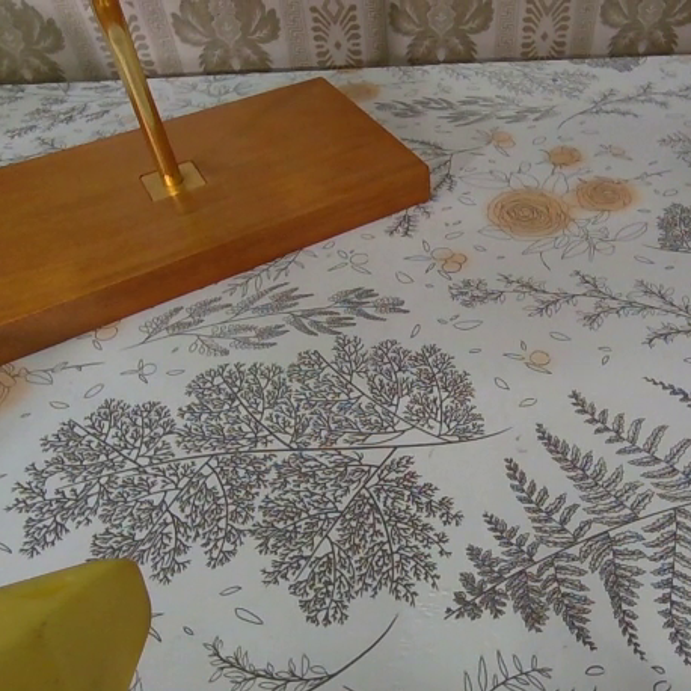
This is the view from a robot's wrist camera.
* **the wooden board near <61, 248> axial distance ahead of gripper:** 17.4 centimeters.
